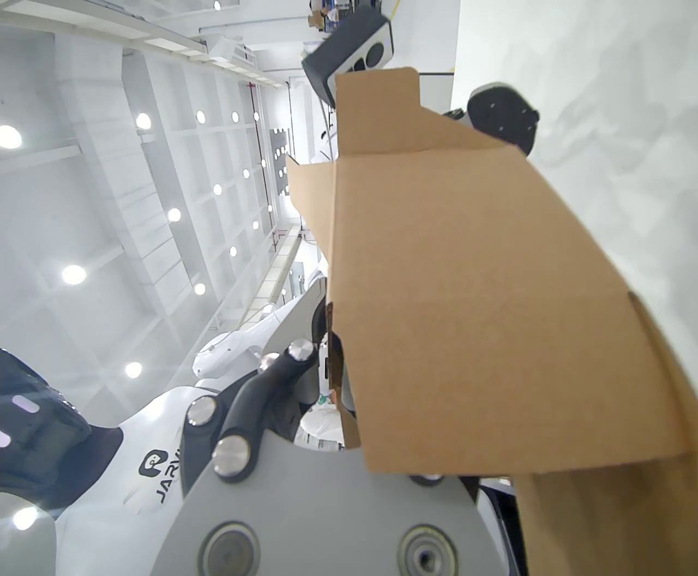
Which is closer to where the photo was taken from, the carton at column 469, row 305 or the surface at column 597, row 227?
The carton at column 469, row 305 is nearer.
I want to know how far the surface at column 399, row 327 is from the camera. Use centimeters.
6.3 centimeters from the camera.
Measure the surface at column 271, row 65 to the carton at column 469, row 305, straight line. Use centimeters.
Roughly 803.7 centimeters.
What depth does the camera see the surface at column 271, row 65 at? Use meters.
Looks like 6.014 meters.
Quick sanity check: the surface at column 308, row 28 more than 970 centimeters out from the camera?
no
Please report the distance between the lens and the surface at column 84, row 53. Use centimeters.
Somewhere near 307.1 centimeters.
